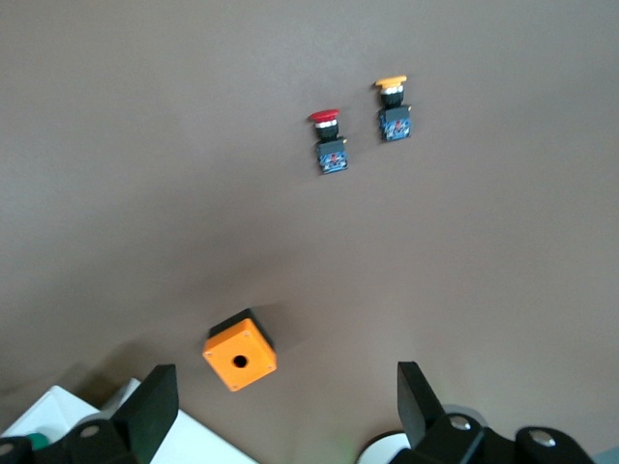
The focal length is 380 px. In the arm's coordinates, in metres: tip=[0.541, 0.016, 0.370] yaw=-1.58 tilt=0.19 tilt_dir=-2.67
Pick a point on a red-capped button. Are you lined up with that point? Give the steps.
Red-capped button: pixel (329, 140)
Spot straight below the gripper: (276, 200)
Offset right in the picture: about 0.070 m
Offset up in the picture: about 0.081 m
Picture right, in the arm's axes = (cos(yaw), sin(yaw)) = (cos(-1.58), sin(-1.58)) = (-0.009, -1.000)
Picture up, in the arm's axes = (-sin(yaw), cos(yaw)) = (1.000, -0.009)
Move = offset right * picture right + offset up * picture up = 0.070 * (-0.009, -1.000) + 0.081 * (1.000, -0.009) = (0.080, -0.071) m
Goal = tip + move = (0.541, 0.016) + (0.080, -0.071) = (0.621, -0.055) m
Length of the move = sqrt(0.080^2 + (-0.071)^2) = 0.107 m
Lined up (within 0.02 m)? 0.107 >= 0.02, so no
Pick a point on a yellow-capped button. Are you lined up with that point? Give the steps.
Yellow-capped button: pixel (392, 106)
Spot straight below the gripper: (276, 200)
Offset right in the picture: about 0.153 m
Offset up in the picture: about 0.122 m
Picture right, in the arm's axes = (cos(yaw), sin(yaw)) = (cos(-1.58), sin(-1.58)) = (-0.009, -1.000)
Picture up, in the arm's axes = (-sin(yaw), cos(yaw)) = (1.000, -0.009)
Move = offset right * picture right + offset up * picture up = 0.153 * (-0.009, -1.000) + 0.122 * (1.000, -0.009) = (0.121, -0.154) m
Goal = tip + move = (0.541, 0.016) + (0.121, -0.154) = (0.662, -0.138) m
Length of the move = sqrt(0.121^2 + (-0.154)^2) = 0.196 m
Lined up (within 0.02 m)? 0.196 >= 0.02, so no
